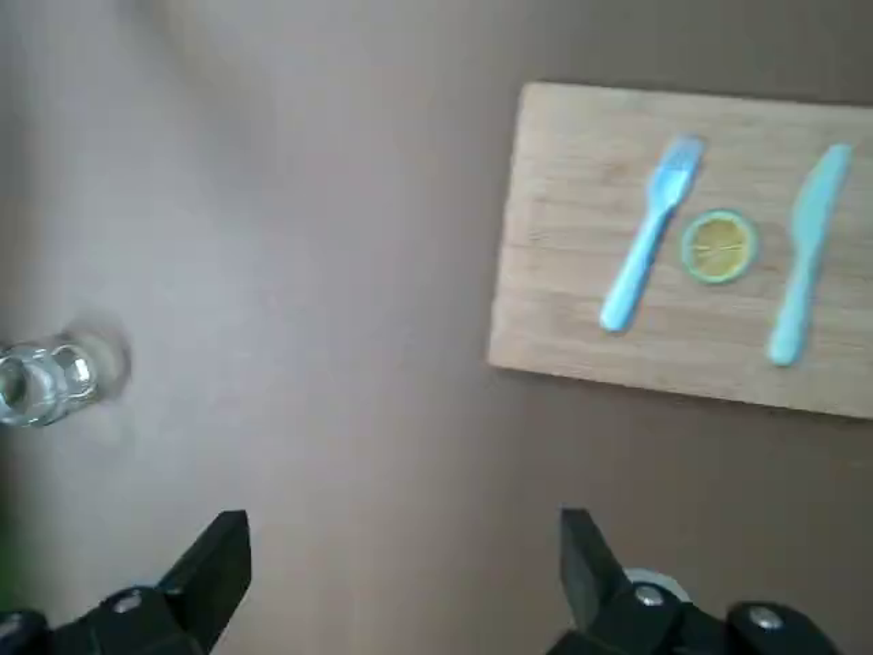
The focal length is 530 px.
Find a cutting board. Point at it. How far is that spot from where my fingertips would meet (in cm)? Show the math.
Where the fingertips would meet: at (409, 514), depth ≈ 15.6 cm
Cutting board: at (573, 219), depth ≈ 44.6 cm
Ahead = object depth - fingertip depth = 44.6 - 15.6 = 29.0 cm
Right of the fingertips ≈ 12.3 cm
Down from the fingertips ≈ -14.8 cm
Straight-line distance = √(ahead² + right² + down²) = √(29.0² + 12.3² + (-14.8)²) = 34.8 cm
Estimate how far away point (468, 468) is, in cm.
51.9
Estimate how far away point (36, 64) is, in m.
0.501
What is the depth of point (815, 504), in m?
0.474
